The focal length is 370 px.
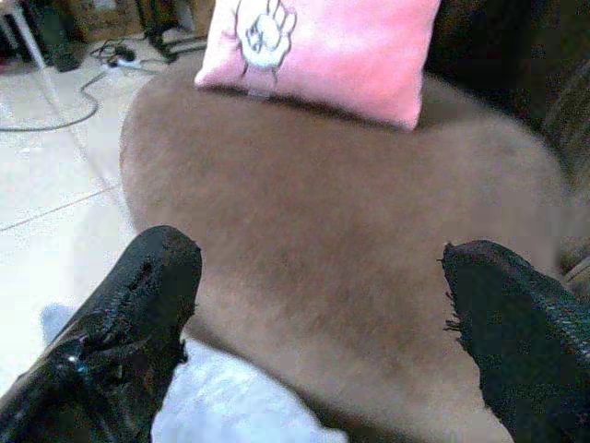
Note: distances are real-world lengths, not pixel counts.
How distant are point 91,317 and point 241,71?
16.88 inches

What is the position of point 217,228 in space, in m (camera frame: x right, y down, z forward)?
(-0.069, 0.010, 0.334)

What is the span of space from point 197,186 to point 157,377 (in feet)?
1.030

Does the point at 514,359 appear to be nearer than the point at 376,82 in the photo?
Yes

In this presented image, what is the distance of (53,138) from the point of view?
1.179 m

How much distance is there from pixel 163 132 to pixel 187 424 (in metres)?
0.330

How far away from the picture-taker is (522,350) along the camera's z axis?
71 mm

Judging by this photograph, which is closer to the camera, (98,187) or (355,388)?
(355,388)

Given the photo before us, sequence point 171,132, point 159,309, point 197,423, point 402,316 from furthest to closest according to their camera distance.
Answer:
point 171,132, point 402,316, point 197,423, point 159,309

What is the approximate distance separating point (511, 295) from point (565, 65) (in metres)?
0.490

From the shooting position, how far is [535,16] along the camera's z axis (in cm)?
46.4

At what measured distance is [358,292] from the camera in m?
0.287

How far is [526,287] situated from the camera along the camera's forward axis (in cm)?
7.1

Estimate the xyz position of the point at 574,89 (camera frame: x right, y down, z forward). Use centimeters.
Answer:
(31.5, -14.4, 42.1)

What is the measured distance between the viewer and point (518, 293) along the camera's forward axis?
7.3 centimetres

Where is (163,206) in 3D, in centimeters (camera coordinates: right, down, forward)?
(-12.8, -1.1, 36.7)

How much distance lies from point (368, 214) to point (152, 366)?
0.927 feet

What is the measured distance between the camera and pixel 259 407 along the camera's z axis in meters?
0.238

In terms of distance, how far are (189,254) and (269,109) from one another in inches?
15.11

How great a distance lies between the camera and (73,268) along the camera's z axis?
79.3 cm

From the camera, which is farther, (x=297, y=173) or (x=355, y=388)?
(x=297, y=173)

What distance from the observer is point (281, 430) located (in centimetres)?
22.3

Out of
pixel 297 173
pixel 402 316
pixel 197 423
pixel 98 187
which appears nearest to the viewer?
pixel 197 423
